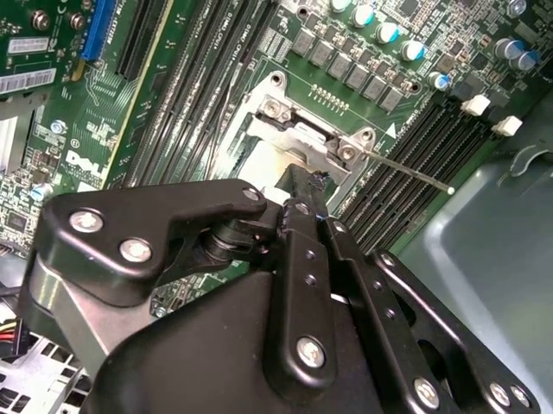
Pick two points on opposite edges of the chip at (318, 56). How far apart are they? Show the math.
Physical size ≈ 1.0 cm
Endpoints: (315, 64), (326, 43)
Size in the image = √((326 − 315)² + (64 − 43)²) = 24 px
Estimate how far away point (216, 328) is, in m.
0.066
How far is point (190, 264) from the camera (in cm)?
10.3
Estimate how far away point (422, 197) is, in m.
0.194
